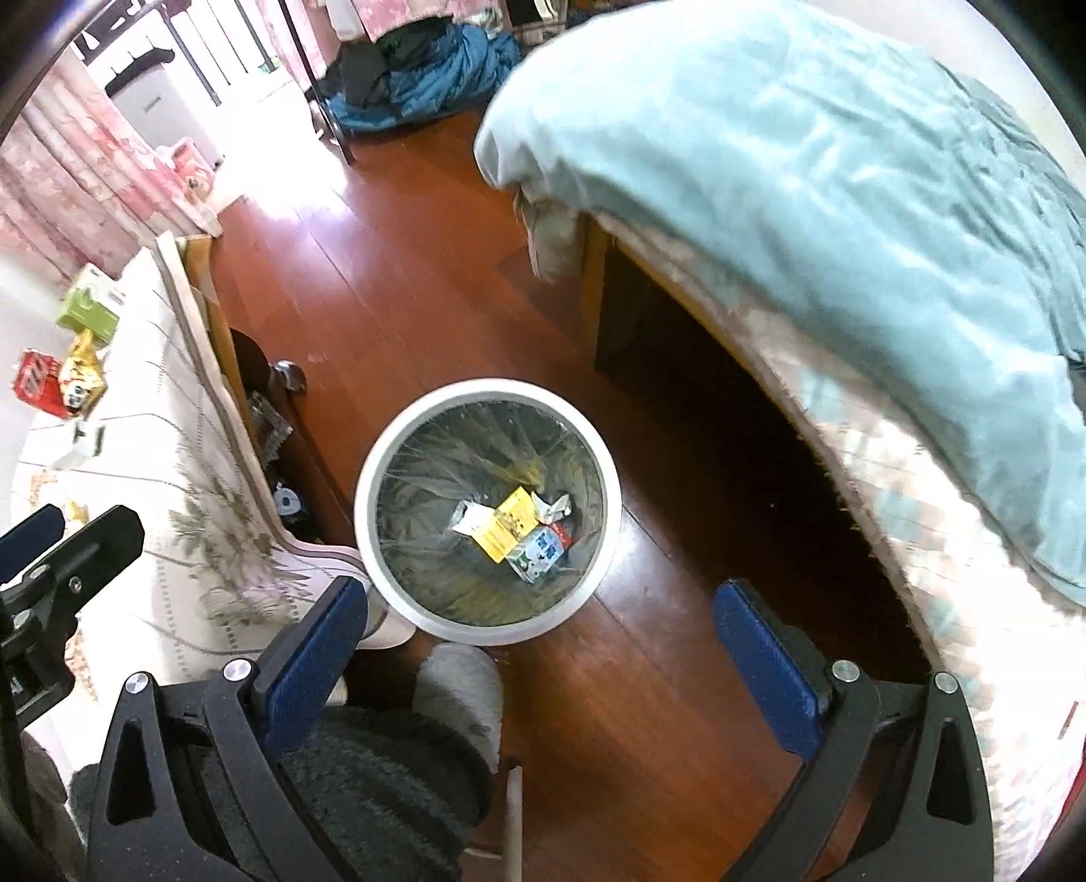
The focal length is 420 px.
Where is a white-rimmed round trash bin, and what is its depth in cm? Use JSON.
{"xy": [473, 439], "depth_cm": 46.4}
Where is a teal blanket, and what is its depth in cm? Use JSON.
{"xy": [797, 173], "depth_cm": 14.6}
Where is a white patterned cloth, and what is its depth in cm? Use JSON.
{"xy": [895, 488], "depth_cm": 17.2}
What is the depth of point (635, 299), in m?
0.553
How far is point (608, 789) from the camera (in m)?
0.513
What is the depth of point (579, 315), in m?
0.710
